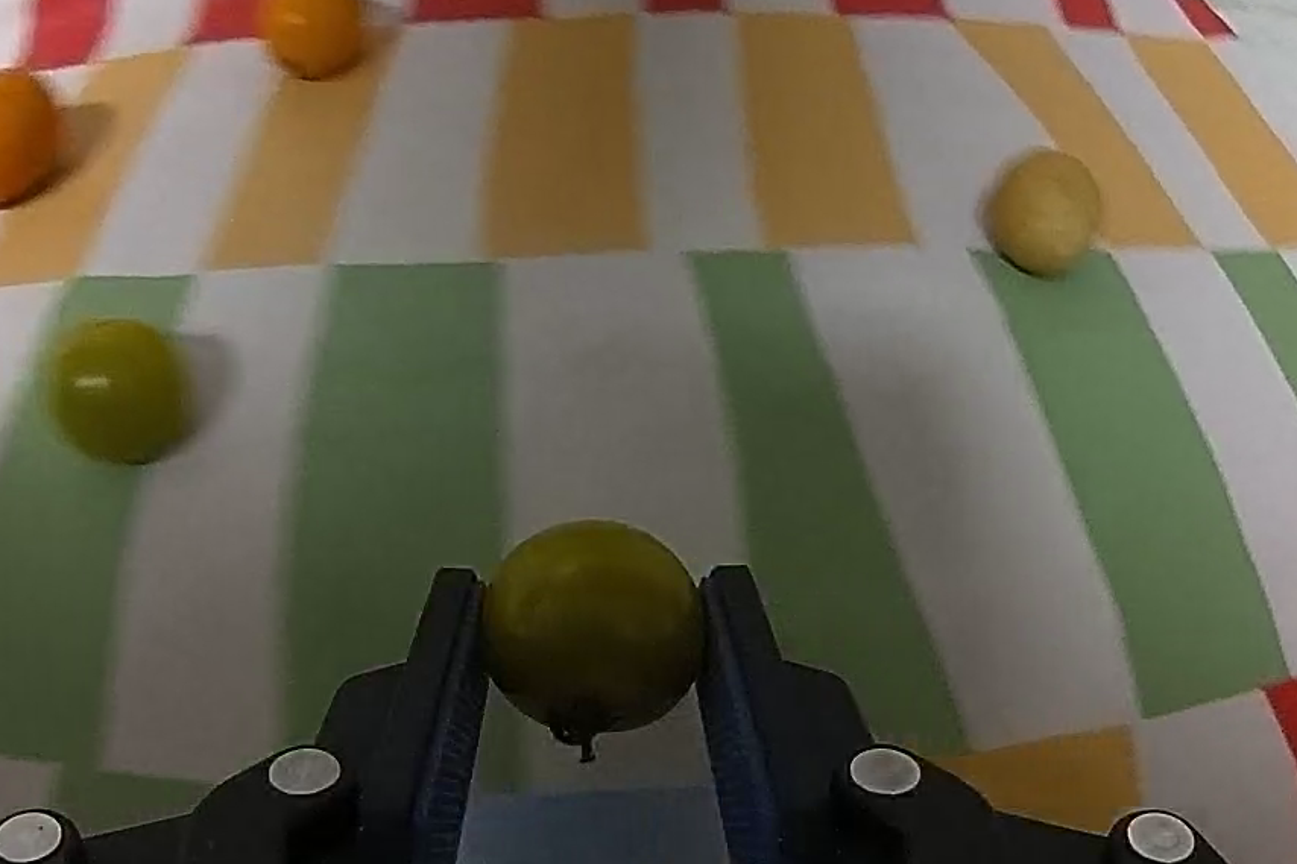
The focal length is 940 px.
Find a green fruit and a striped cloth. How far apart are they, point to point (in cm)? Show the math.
Green fruit: pixel (590, 612), depth ≈ 9.6 cm
Striped cloth: pixel (623, 236), depth ≈ 21.0 cm
Gap in the image plane ≈ 5.3 cm
Depth gap = 21.0 - 9.6 = 11.4 cm
Distance = √(gap in the image plane² + depth gap²) = √(5.3² + 11.4²) = 12.6 cm
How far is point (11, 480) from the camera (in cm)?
16.4
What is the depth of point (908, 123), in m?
0.24
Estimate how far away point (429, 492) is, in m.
0.17
